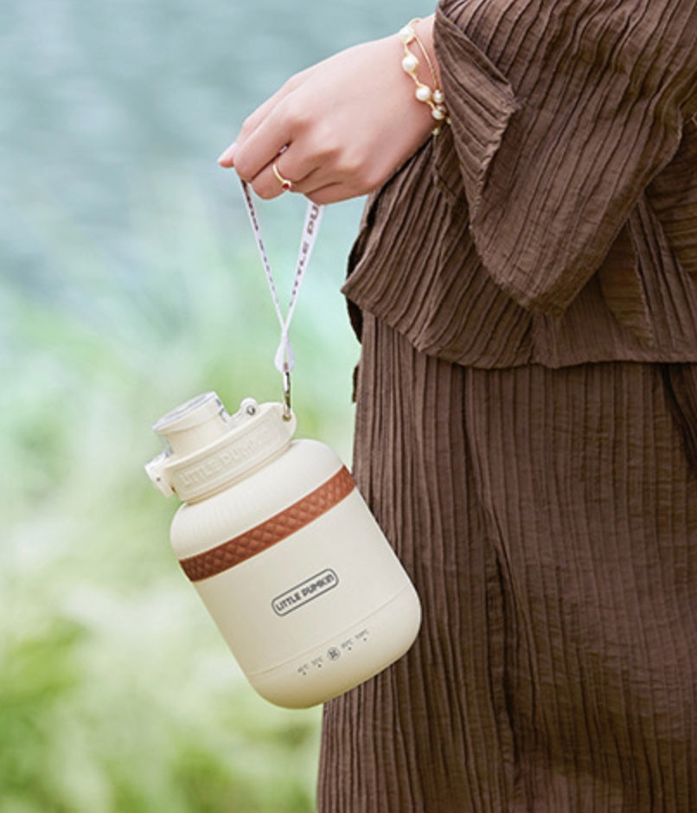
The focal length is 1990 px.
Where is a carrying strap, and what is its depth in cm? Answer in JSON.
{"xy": [301, 269], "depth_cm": 106.7}
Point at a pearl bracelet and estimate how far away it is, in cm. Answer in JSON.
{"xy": [412, 71], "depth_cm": 100.1}
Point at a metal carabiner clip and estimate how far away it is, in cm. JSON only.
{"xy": [286, 395], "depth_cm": 106.7}
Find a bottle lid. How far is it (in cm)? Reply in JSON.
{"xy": [214, 444], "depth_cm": 100.0}
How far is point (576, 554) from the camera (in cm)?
109.4
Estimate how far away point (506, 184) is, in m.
0.989
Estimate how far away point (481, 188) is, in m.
0.979
